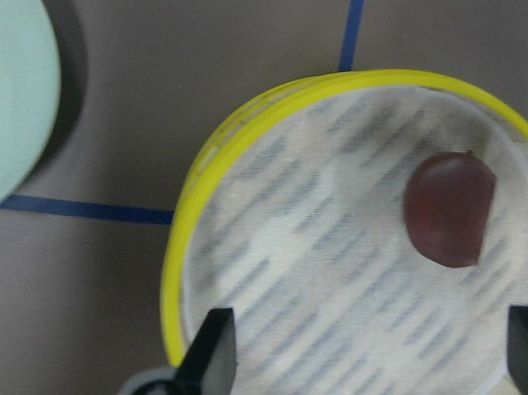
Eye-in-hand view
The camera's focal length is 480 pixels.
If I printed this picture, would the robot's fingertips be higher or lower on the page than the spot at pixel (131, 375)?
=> higher
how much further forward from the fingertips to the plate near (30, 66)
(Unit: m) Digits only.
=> 0.136
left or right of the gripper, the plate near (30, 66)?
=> left
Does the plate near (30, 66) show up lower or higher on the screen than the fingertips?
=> higher
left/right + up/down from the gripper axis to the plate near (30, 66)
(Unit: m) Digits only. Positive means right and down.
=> [-0.194, -0.094]
